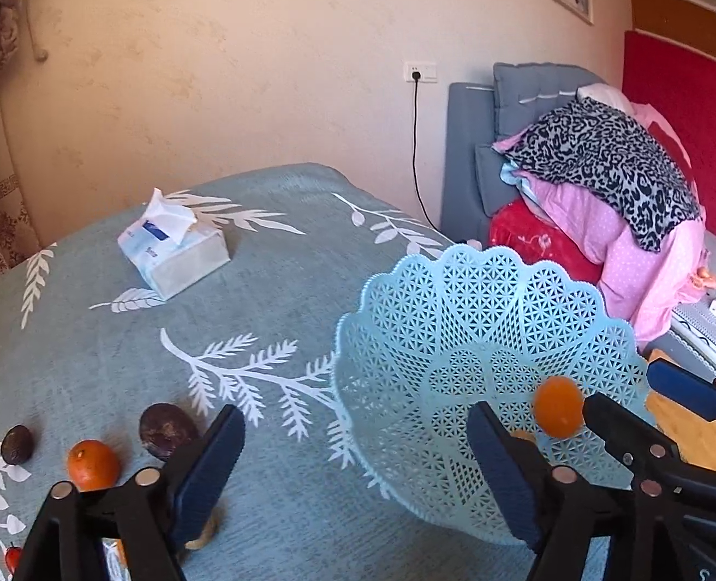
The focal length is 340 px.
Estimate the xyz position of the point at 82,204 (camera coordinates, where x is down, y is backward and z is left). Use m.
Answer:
(-0.300, -0.782, 0.875)

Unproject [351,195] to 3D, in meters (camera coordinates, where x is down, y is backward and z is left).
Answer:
(-0.139, -0.478, 0.010)

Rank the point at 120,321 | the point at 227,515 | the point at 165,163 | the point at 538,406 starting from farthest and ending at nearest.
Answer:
1. the point at 165,163
2. the point at 120,321
3. the point at 538,406
4. the point at 227,515

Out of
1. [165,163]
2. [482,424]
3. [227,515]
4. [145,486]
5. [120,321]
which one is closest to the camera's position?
[145,486]

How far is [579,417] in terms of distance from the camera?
0.167 m

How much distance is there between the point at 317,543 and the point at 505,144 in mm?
1521

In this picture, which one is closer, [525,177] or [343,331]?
[343,331]

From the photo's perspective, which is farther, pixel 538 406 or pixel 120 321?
pixel 120 321

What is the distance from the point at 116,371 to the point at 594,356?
391 mm

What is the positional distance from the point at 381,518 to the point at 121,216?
0.516 meters

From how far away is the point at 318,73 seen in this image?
1.002 meters

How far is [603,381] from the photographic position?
189 mm

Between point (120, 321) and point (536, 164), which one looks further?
point (536, 164)

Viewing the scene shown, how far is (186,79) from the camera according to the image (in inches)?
31.07

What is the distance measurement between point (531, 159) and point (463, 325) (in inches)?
49.66

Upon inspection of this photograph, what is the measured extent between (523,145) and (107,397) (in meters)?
1.532

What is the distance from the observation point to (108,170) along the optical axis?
31.15 inches

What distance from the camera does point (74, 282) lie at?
12.77 inches

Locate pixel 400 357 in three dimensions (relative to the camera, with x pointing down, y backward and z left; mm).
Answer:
(47, -233, -30)

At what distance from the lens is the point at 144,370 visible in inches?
9.27

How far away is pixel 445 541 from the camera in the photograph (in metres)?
0.144

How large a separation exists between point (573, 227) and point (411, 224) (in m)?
1.015

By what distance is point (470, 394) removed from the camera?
0.712ft
